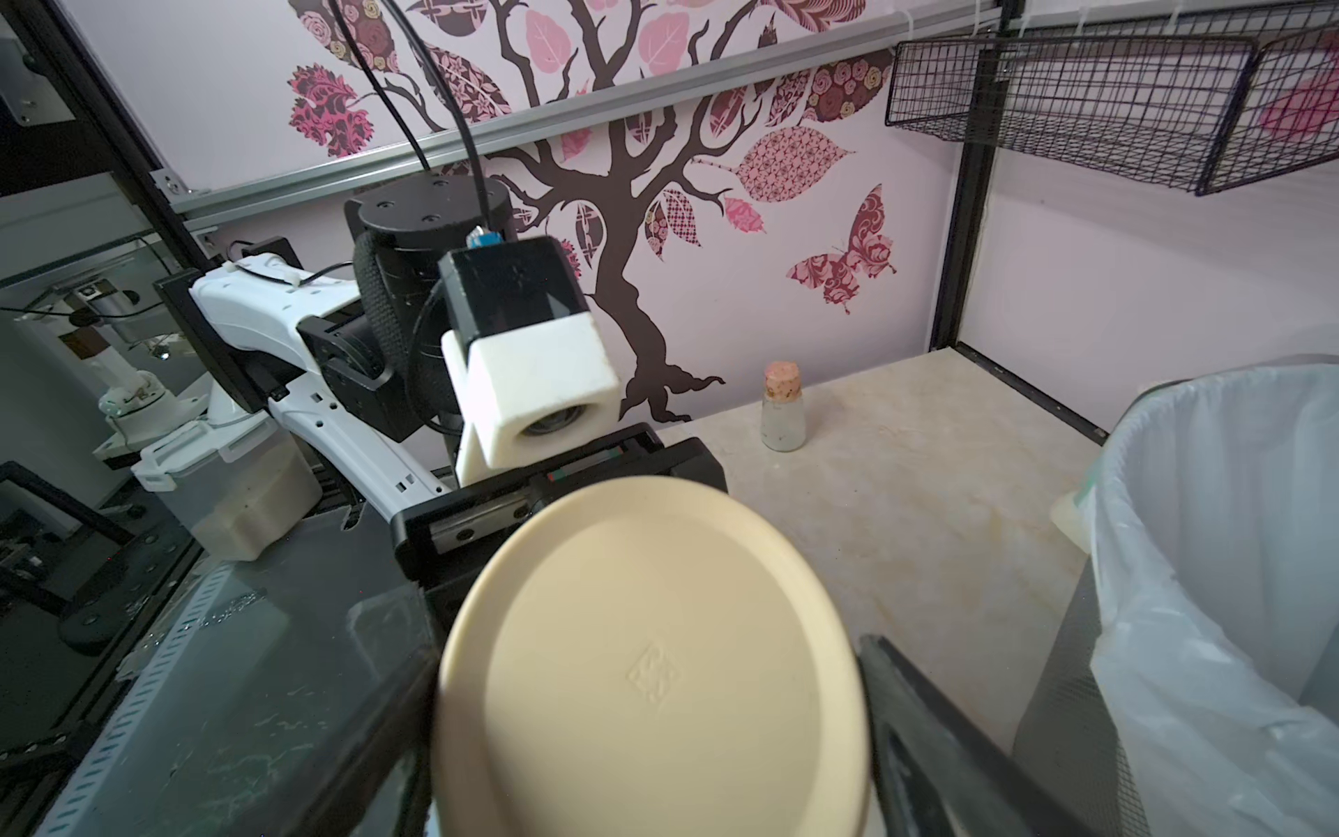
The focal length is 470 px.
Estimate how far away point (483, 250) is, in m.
0.115
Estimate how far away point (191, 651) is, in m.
0.585
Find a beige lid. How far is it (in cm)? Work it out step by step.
Position in the image: (653, 699)
Endpoints: (443, 656), (853, 656)
Size in pixels = 853 - 443 = 410 px
Physical size: about 7.7 cm
Depth = focal length * physical size / size in pixels = 470 * 7.7 / 410 = 8.8 cm
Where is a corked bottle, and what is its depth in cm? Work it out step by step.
Position in the image: (783, 402)
Endpoints: (783, 361), (783, 451)
Size in pixels = 451 - 361 = 90 px
Physical size: about 12.2 cm
Depth = focal length * physical size / size in pixels = 470 * 12.2 / 90 = 63.7 cm
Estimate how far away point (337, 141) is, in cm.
53.7
